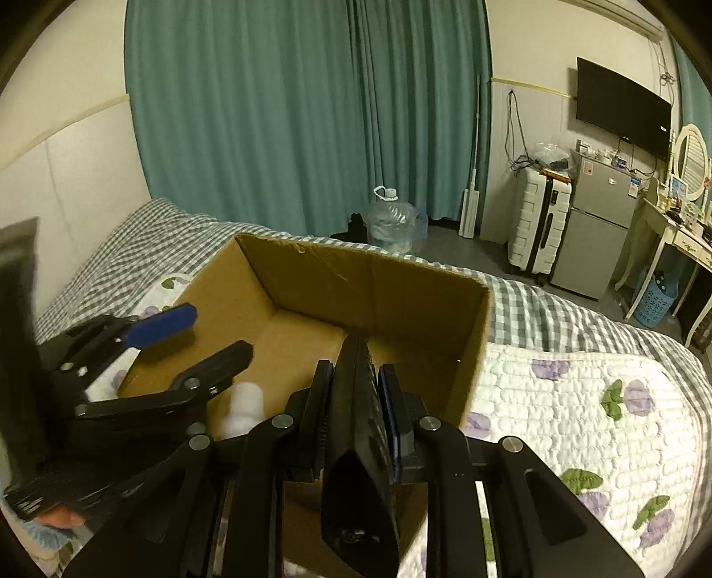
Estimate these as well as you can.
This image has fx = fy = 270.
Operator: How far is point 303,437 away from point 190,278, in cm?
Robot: The distance separating point 303,437 and point 190,278 is roughly 39.7cm.
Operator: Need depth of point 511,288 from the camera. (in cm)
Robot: Point 511,288 is at a depth of 30.6cm.
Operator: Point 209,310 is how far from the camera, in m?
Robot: Relative to the camera, point 209,310 sits at a depth of 0.218m.
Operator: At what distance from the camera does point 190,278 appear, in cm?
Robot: In this image, the depth of point 190,278 is roughly 37.6cm.
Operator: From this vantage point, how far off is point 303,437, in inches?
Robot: Seen from the camera, point 303,437 lies at a depth of 2.9in.
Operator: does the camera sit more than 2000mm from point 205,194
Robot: nope
